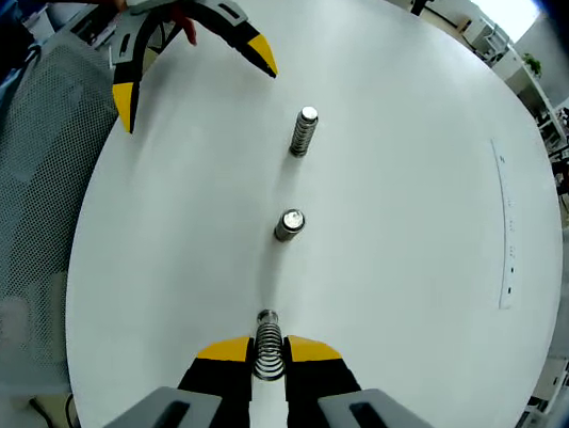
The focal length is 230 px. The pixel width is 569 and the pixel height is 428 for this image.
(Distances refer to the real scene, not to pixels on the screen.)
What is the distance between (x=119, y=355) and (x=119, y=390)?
4.8 centimetres

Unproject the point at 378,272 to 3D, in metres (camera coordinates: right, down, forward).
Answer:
(0.087, 0.052, 0.188)

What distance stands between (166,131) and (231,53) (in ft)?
0.459

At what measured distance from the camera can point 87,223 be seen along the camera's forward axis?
6.62 inches

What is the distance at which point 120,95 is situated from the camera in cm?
13.6

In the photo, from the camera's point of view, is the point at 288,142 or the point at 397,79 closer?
the point at 288,142

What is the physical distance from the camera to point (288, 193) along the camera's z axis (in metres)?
0.196

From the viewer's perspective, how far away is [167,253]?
17.3 centimetres

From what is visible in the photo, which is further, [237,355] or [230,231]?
[230,231]

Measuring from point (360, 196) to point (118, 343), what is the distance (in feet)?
0.903

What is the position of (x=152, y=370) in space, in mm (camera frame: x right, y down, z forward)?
(-122, 144, 144)

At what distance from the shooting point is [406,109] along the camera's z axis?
9.45 inches

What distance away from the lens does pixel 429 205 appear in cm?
21.0

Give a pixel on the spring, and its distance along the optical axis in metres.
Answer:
(266, 337), 0.110 metres

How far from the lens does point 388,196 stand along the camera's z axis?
20.6 cm

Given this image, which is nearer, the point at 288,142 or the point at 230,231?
the point at 230,231

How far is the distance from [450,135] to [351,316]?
11.03 inches

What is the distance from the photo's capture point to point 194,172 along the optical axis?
19.2 cm
